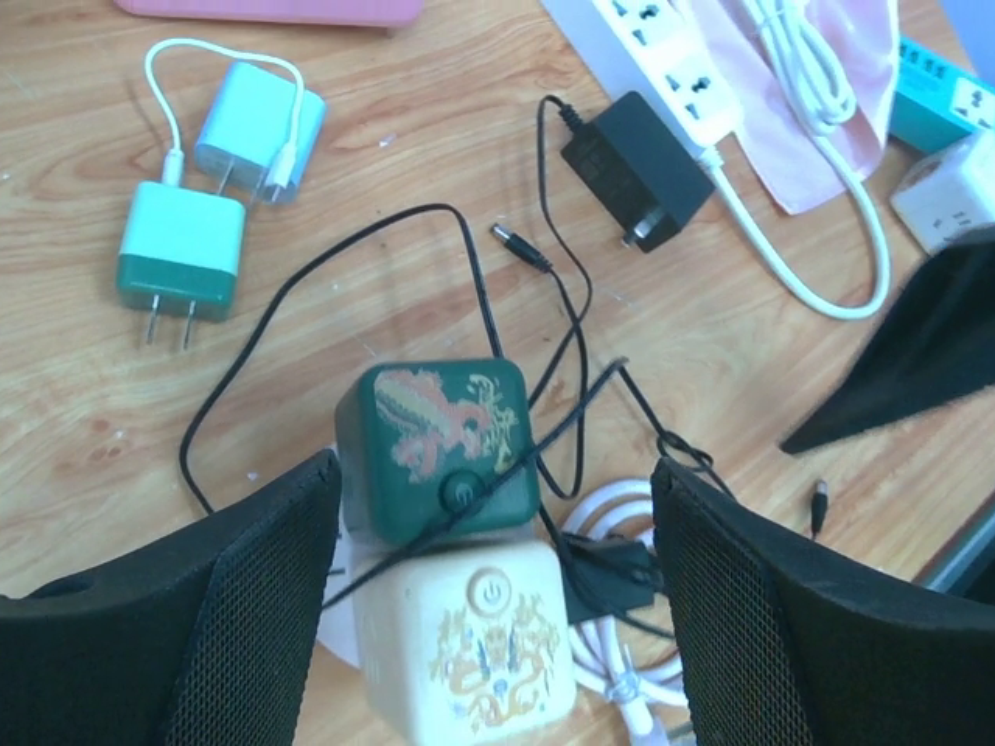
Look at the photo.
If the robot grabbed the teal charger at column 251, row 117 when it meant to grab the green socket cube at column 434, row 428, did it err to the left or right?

left

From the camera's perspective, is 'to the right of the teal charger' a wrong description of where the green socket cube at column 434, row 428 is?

no

